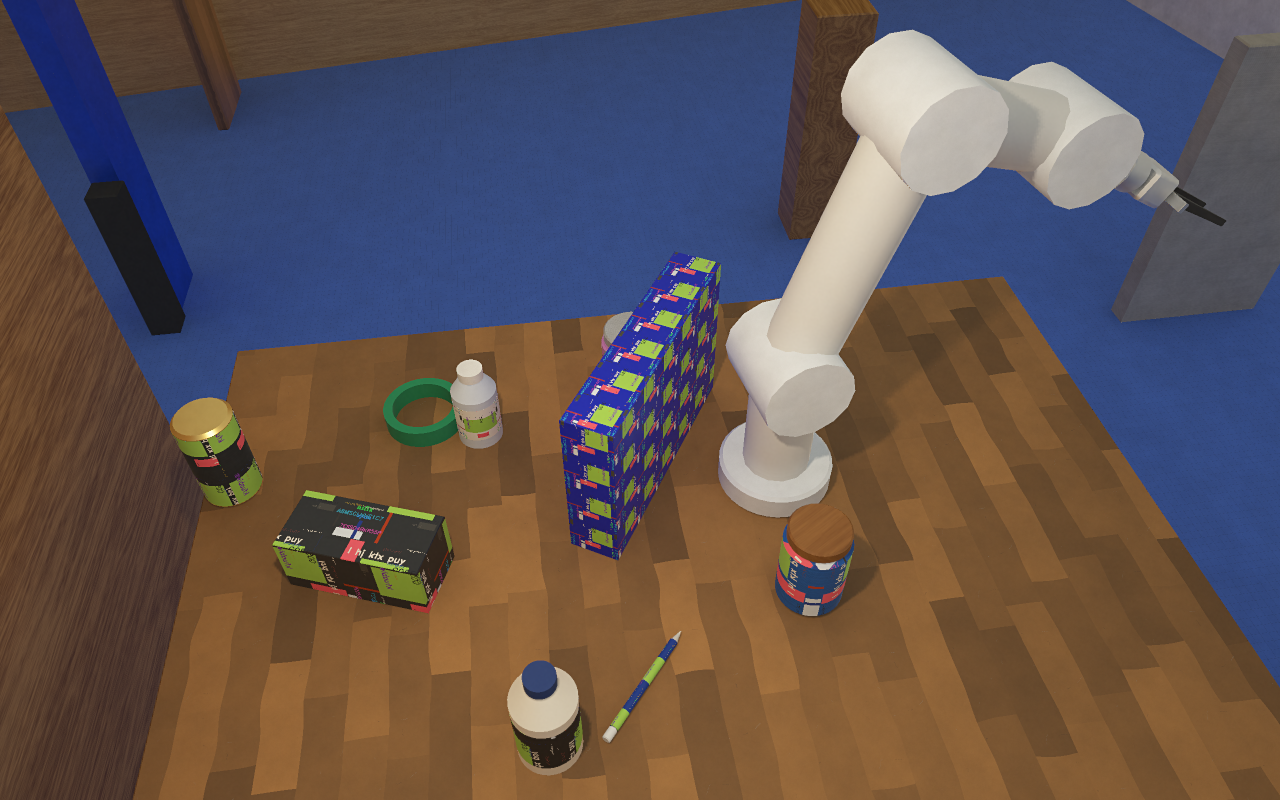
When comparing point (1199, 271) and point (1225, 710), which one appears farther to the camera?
point (1199, 271)

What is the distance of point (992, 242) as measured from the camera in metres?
3.03

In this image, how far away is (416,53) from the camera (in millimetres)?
4001

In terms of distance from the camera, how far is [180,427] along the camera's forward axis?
3.350 ft

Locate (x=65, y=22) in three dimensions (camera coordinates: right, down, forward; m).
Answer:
(-1.387, -0.911, 2.267)

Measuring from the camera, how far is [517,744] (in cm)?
85.9

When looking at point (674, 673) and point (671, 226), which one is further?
point (671, 226)

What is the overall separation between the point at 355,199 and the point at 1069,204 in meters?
2.75

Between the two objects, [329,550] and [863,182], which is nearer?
[863,182]

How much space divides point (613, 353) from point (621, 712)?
1.175 feet

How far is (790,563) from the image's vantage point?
0.94 metres

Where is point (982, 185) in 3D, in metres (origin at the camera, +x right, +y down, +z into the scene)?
(1.190, -0.745, 3.262)

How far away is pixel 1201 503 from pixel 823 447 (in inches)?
64.66

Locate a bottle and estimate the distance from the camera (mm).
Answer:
[476,406], 1108 mm

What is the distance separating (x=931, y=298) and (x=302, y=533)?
35.75 inches

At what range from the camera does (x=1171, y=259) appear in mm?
2592

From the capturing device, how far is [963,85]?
2.471ft

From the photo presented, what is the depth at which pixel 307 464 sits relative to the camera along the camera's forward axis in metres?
1.14
